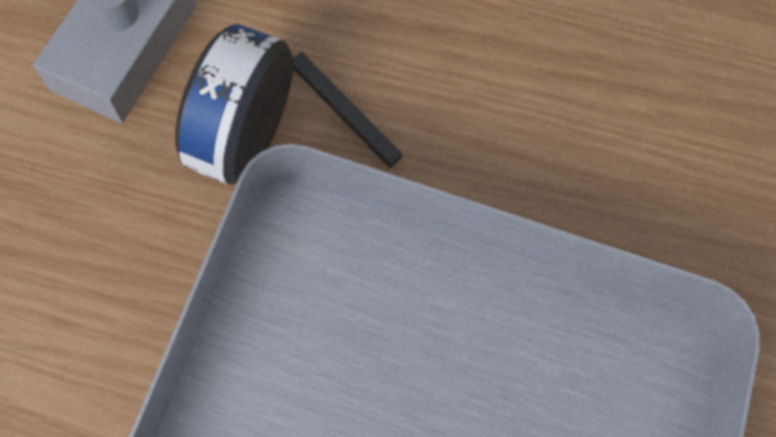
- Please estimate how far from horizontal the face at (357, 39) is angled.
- 0 deg.
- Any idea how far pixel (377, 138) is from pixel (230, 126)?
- 11 centimetres.
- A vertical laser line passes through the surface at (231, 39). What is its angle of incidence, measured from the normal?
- 26 deg.
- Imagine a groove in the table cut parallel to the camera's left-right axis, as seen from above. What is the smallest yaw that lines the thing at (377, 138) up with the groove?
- 47 deg.
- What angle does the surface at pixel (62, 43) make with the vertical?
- 90 deg.
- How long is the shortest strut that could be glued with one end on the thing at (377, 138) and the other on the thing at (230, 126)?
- 2 centimetres.
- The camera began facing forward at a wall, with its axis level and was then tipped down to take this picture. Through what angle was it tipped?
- 71 deg.
